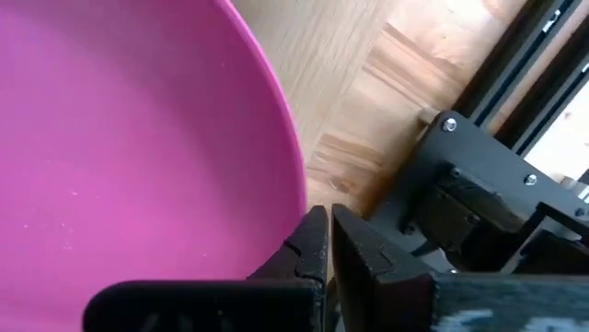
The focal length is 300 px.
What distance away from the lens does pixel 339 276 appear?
8.8 centimetres

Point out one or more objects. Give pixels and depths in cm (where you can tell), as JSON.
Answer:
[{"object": "magenta plate", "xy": [293, 198]}, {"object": "black bracket", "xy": [479, 175], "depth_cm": 22.3}]

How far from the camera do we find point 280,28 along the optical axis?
0.129m

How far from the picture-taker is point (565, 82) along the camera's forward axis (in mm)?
212

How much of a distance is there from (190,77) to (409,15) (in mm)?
144

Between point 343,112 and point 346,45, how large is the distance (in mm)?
66

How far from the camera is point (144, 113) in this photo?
0.122 meters

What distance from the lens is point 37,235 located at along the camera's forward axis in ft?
0.439

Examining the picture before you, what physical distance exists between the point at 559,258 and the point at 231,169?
0.142 metres

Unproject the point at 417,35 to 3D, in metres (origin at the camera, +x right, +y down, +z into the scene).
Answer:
(0.075, -0.084, 0.190)

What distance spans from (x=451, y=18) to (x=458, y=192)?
0.368 ft

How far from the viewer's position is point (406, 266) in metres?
0.062

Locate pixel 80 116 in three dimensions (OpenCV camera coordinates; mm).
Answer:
(-89, -20, 119)

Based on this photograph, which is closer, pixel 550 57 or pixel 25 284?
pixel 25 284

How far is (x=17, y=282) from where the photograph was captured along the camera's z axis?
0.138 m

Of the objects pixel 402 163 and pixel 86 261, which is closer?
pixel 86 261

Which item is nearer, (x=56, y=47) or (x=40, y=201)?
(x=56, y=47)

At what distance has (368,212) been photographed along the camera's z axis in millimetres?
241
